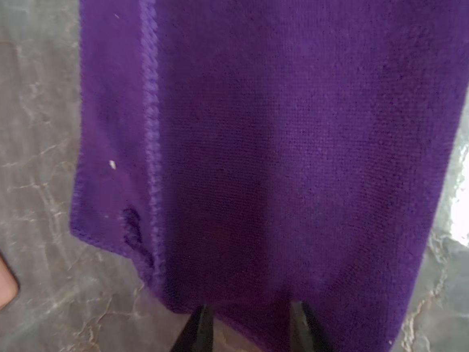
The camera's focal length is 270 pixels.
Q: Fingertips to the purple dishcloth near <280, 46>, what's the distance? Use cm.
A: 9 cm
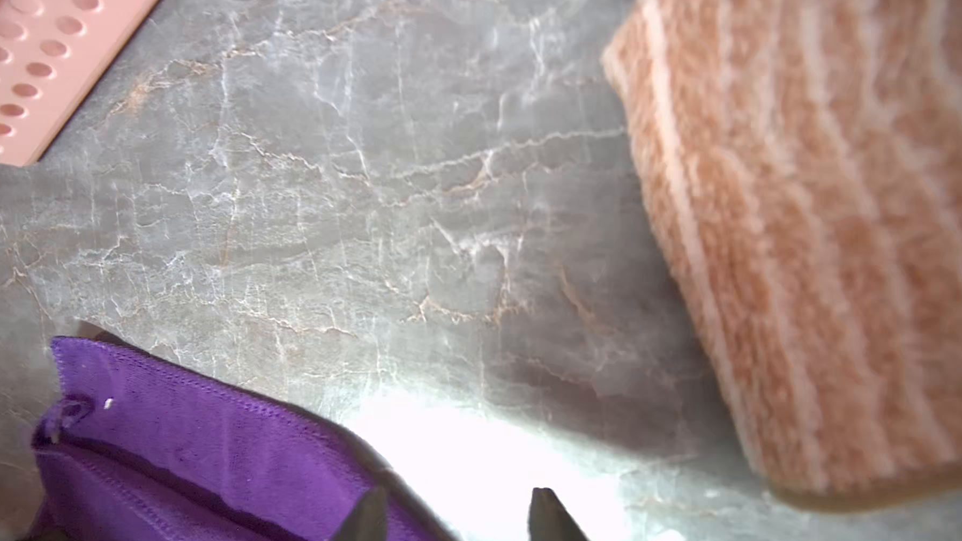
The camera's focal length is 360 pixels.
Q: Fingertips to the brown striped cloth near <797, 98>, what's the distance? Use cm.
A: 14 cm
